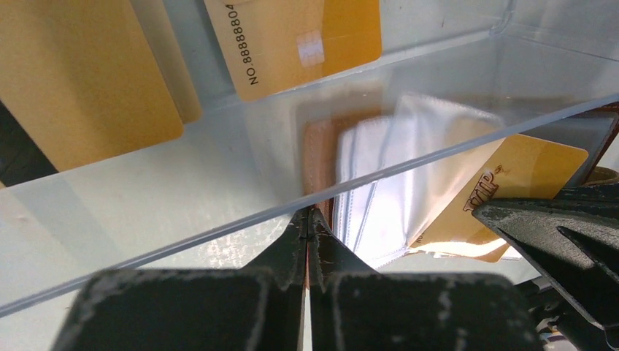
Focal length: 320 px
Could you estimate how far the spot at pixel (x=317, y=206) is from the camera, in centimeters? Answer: 14.7 centimeters.
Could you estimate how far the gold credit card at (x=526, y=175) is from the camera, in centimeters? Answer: 14.4 centimeters.
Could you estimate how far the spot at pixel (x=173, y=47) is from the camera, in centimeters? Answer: 8.1 centimeters.
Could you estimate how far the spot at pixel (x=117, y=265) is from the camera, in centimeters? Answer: 12.9 centimeters.
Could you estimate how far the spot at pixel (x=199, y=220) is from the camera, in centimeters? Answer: 13.1 centimeters.
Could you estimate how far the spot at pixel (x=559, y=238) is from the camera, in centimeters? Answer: 14.5 centimeters.
